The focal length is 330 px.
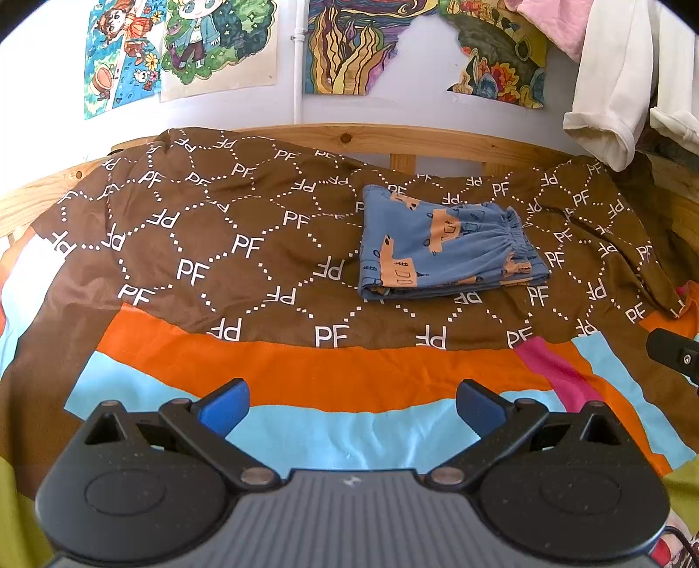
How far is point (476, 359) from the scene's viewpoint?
296 mm

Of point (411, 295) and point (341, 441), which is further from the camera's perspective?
point (411, 295)

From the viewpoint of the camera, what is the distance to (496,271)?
324 mm

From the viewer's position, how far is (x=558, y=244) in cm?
38.8

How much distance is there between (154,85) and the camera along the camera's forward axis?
1.595 feet

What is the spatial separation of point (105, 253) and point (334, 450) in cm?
28.3

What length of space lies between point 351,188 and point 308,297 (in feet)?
0.78

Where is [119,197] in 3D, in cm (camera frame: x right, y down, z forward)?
(-26.1, -11.8, 28.4)

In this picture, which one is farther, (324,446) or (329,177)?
(329,177)

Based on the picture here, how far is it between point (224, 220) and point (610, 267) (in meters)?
0.49

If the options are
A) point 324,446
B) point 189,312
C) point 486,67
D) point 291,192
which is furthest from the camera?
point 486,67

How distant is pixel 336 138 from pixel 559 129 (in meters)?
0.54

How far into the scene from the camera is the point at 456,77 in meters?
0.53

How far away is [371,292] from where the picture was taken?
1.107ft

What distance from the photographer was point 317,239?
14.91 inches

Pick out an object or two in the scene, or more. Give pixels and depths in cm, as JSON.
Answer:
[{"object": "wooden bed rail", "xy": [393, 140], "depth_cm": 54.6}, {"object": "pants", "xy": [445, 247], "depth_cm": 35.3}]

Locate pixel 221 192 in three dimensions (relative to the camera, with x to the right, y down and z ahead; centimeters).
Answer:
(-17.1, -14.5, 38.6)

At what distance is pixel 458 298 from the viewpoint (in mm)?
340
